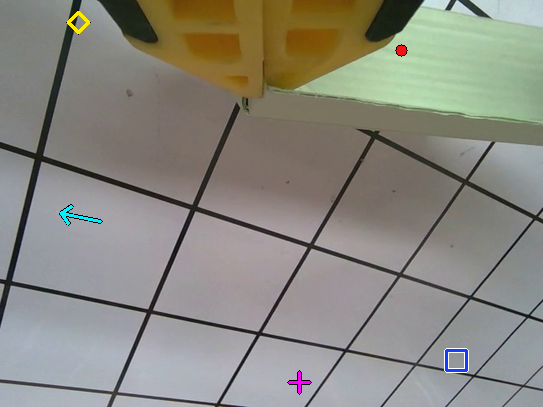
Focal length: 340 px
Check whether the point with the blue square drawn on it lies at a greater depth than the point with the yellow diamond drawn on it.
yes

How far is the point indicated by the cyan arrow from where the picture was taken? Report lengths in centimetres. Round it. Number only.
22

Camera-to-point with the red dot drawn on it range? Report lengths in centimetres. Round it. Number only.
11

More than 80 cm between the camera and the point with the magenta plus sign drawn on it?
no

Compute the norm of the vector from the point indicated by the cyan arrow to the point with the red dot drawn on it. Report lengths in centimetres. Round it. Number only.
22

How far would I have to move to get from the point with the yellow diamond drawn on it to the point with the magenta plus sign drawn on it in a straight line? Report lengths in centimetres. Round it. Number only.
36

